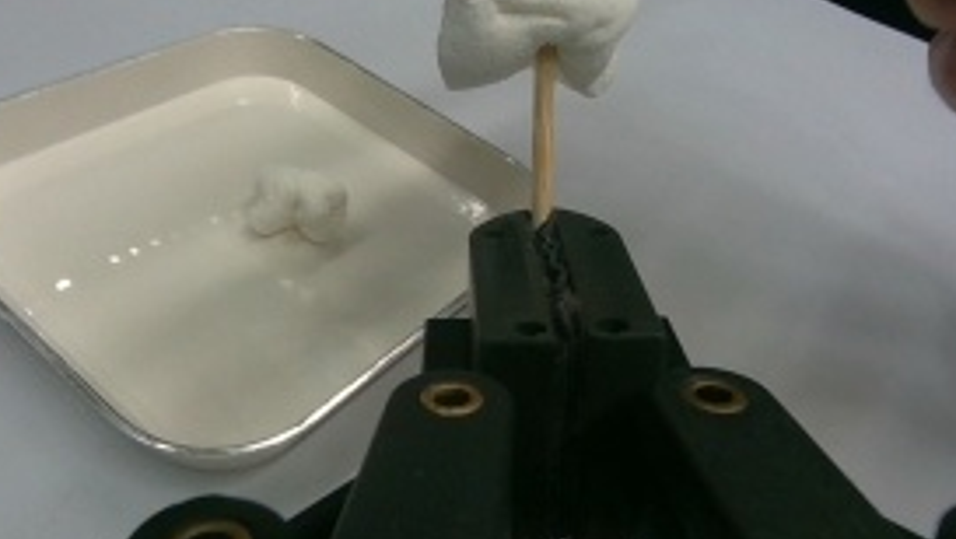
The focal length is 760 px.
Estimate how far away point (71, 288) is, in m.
0.21
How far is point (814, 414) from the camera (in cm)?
22.7
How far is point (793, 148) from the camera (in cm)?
34.0
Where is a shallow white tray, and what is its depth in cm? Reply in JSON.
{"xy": [222, 330], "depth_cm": 20.6}
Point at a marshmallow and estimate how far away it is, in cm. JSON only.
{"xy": [299, 201], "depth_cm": 23.5}
